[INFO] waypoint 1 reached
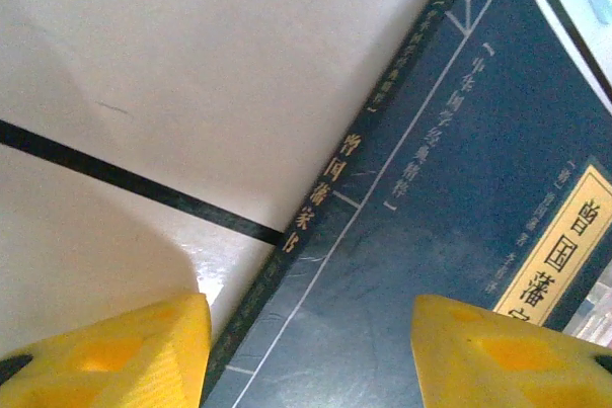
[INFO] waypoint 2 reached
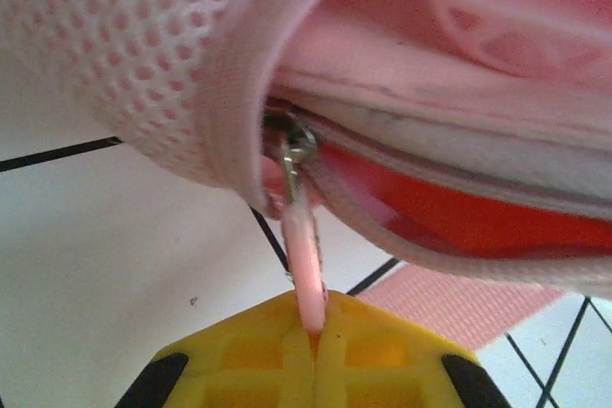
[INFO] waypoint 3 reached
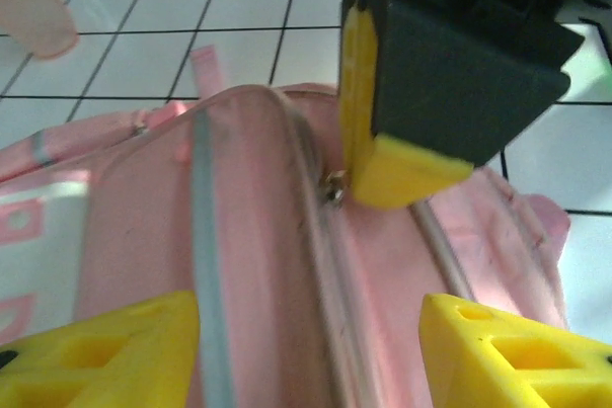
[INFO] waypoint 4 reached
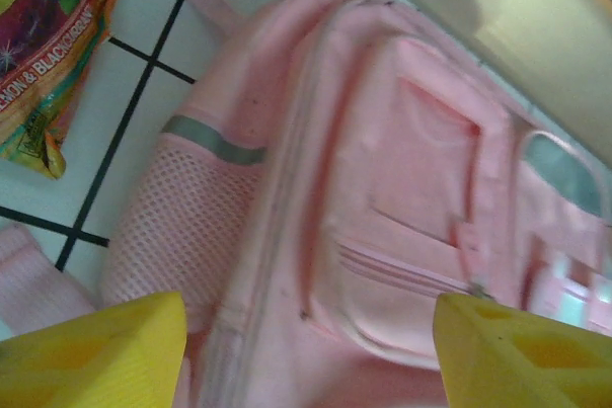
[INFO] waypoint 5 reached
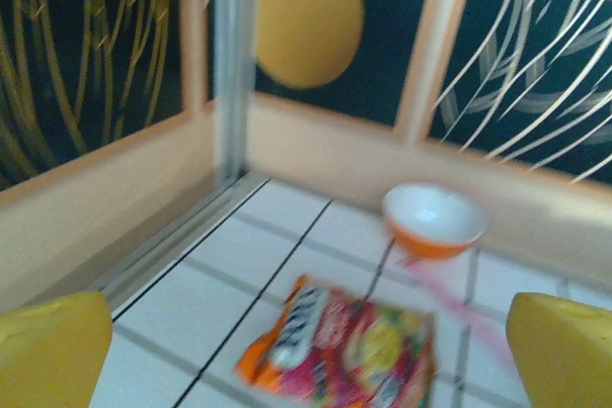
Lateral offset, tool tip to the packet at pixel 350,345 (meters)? Right 0.037 meters.
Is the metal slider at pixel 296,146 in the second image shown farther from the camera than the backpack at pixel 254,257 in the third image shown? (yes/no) No.
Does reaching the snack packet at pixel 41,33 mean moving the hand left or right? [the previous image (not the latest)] Left.
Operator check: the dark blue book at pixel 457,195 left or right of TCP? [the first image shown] Right.
